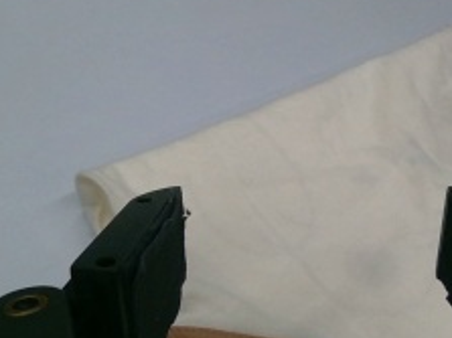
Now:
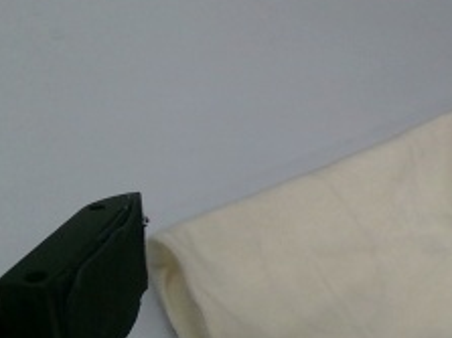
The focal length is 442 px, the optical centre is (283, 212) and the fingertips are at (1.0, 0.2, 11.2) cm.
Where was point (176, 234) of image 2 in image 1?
[105, 172]
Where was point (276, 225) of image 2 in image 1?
[205, 162]
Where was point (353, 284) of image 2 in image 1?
[283, 210]
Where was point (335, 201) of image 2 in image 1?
[263, 139]
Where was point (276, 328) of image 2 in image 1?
[207, 251]
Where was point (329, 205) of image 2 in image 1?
[257, 142]
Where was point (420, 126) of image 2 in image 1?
[347, 70]
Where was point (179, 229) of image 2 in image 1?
[108, 168]
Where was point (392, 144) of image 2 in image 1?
[319, 87]
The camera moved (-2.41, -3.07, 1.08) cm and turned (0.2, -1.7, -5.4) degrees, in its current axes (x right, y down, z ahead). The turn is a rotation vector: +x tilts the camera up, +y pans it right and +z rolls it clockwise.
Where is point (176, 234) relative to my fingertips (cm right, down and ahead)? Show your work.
In image 1: (105, 172)
Lens distortion: small
Without the rotation = (105, 172) rotated by (-0.2, 1.7, 5.4) degrees = (125, 158)
Parallax in y = 158 - 234 = -76 px
Pixels from centre = 158 - 212 = -54 px
Depth = (focal length * move down - pixels from centre * move ahead) / parallax = (442 * (-3.07) - (-54) * 1.08) / (-76) = (-1356.94 - (-58.32)) / (-76) = -1298.62 / (-76) = 17.1 cm
Right of the camera = (x - centre x) * depth / focal length = (176 - 283) * 17.1 / 442 = -4.1 cm
Down from the camera = (y - centre y) * depth / focal length = (234 - 212) * 17.1 / 442 = 0.9 cm
Offset = (right, down, depth) - fingertips = (-4.1, 0.9, 17.1) - (1.0, 0.2, 11.2) = (-5.1, 0.7, 5.9) cm
Between the fingers? no
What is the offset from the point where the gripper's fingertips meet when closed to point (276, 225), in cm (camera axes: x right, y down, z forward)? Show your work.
In image 1: (205, 162)
Lens distortion: small
Without the rotation = (205, 162) rotated by (-0.2, 1.7, 5.4) degrees = (223, 157)
Parallax in y = 157 - 225 = -68 px
Pixels from centre = 157 - 212 = -55 px
Depth = (focal length * move down - pixels from centre * move ahead) / parallax = (442 * (-3.07) - (-55) * 1.08) / (-68) = (-1356.94 - (-59.4)) / (-68) = -1297.54 / (-68) = 19.1 cm
Right of the camera = (x - centre x) * depth / focal length = (276 - 283) * 19.1 / 442 = -0.3 cm
Down from the camera = (y - centre y) * depth / focal length = (225 - 212) * 19.1 / 442 = 0.6 cm
Offset = (right, down, depth) - fingertips = (-0.3, 0.6, 19.1) - (1.0, 0.2, 11.2) = (-1.3, 0.4, 7.9) cm
Between the fingers? no
